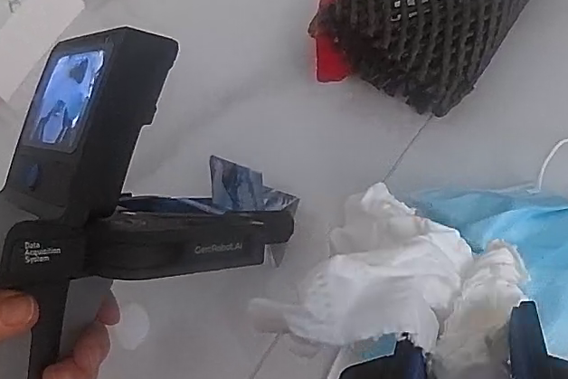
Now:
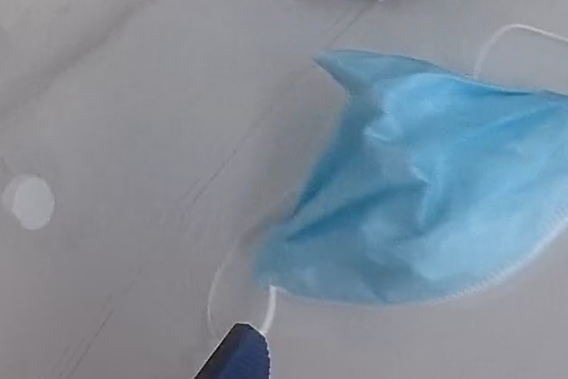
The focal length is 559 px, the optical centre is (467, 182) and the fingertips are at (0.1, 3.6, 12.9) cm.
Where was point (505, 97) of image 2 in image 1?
out of view
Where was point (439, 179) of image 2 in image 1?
[530, 297]
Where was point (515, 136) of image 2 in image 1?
out of view
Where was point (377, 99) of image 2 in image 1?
[476, 239]
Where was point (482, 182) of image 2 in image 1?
[563, 293]
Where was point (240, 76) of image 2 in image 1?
[316, 197]
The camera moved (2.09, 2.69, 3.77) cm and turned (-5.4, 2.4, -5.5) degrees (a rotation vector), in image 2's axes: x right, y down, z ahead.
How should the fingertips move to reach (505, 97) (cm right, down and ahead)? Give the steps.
Match in image 1: out of view, so can't triangulate
Depth ≈ 20.2 cm
Right of the camera = (x - centre x) * depth / focal length = (505 - 467) * 20.2 / 559 = 1.4 cm
Down from the camera = (y - centre y) * depth / focal length = (97 - 182) * 20.2 / 559 = -3.1 cm
From the fingertips = (right, down, depth) - fingertips = (1.4, -3.1, 20.2) - (0.1, 3.6, 12.9) = (1.3, -6.7, 7.3) cm
Between the fingers? no
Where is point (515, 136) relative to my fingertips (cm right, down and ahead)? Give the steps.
Match in image 1: out of view, so can't triangulate
Depth ≈ 19.5 cm
Right of the camera = (x - centre x) * depth / focal length = (515 - 467) * 19.5 / 559 = 1.7 cm
Down from the camera = (y - centre y) * depth / focal length = (136 - 182) * 19.5 / 559 = -1.6 cm
From the fingertips = (right, down, depth) - fingertips = (1.7, -1.6, 19.5) - (0.1, 3.6, 12.9) = (1.6, -5.2, 6.6) cm
Between the fingers? no
